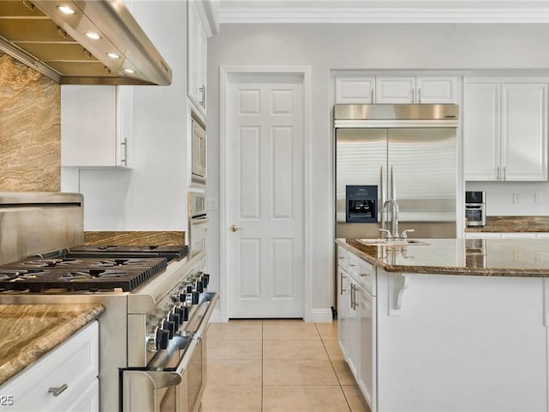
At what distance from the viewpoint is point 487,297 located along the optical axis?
6.80 ft

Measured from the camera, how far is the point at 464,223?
4560 millimetres

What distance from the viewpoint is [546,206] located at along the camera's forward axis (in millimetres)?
4947

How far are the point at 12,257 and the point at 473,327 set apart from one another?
6.51 feet

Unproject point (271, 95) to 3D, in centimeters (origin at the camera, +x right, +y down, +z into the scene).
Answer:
(-3, -109, 448)

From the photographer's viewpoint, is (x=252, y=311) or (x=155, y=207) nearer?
(x=155, y=207)

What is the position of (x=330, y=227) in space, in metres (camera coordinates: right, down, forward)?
(0.54, 0.21, 4.41)

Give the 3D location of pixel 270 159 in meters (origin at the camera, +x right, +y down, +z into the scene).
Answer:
(-0.04, -0.46, 4.47)

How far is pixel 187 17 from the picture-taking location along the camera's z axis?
273 cm

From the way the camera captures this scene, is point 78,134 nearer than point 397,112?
Yes

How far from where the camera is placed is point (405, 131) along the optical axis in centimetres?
443

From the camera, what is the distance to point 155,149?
259 centimetres

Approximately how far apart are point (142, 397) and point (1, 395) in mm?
510

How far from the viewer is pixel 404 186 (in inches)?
175

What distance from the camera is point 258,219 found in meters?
4.47

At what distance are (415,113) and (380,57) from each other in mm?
638

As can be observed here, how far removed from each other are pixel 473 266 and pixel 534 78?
3.54 m

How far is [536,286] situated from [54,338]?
1.98m

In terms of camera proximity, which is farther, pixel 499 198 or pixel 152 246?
pixel 499 198

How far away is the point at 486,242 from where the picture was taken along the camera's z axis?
121 inches

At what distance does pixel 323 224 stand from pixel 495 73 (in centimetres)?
229

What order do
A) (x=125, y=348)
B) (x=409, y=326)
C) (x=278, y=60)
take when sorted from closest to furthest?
(x=125, y=348)
(x=409, y=326)
(x=278, y=60)

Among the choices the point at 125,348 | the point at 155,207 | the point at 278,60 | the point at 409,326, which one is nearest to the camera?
the point at 125,348
